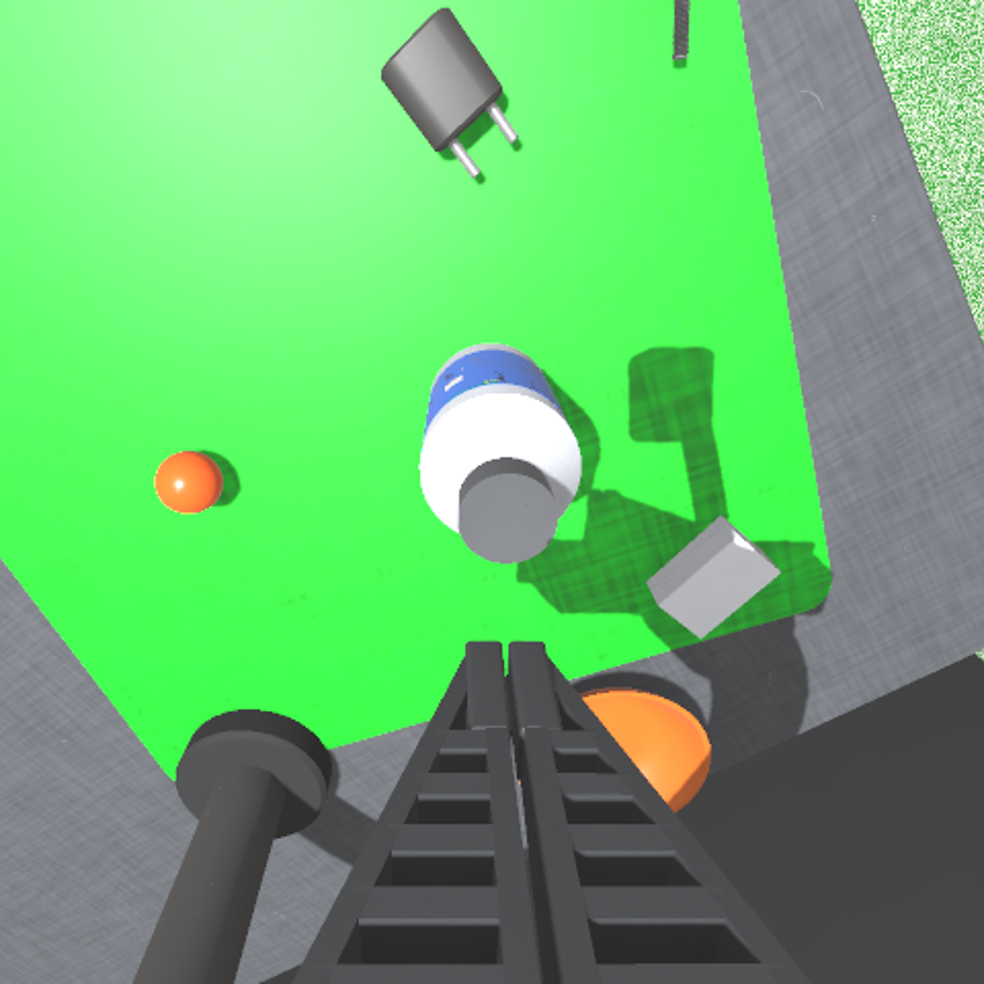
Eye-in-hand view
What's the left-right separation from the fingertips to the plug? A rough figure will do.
About 10 mm to the left, I think.

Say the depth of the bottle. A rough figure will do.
Roughly 199 mm from the viewpoint.

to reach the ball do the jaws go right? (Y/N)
N.

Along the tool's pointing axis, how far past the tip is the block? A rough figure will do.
Around 180 mm forward.

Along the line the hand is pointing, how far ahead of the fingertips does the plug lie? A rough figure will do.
About 189 mm, forward only.

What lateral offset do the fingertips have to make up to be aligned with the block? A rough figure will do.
Around 120 mm to the right.

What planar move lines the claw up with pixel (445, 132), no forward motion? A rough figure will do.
Move 10 mm to the left and 93 mm up.

